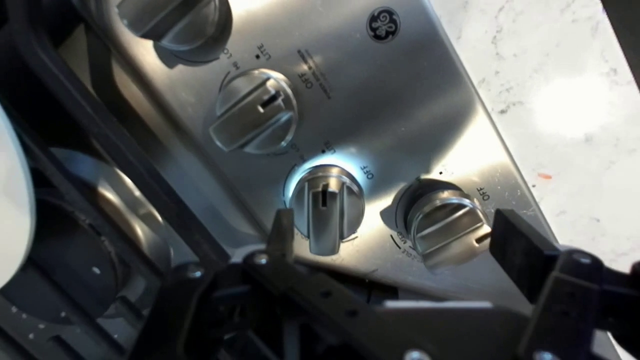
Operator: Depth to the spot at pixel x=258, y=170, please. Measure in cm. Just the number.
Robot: 22.1
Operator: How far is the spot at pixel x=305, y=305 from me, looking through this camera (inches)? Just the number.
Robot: 3.4
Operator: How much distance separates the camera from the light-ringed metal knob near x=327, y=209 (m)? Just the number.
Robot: 0.187
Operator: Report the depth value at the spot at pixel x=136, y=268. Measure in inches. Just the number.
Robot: 8.6
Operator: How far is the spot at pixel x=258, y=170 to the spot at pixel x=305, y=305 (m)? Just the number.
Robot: 0.143
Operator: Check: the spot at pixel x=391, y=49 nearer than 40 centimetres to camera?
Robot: Yes
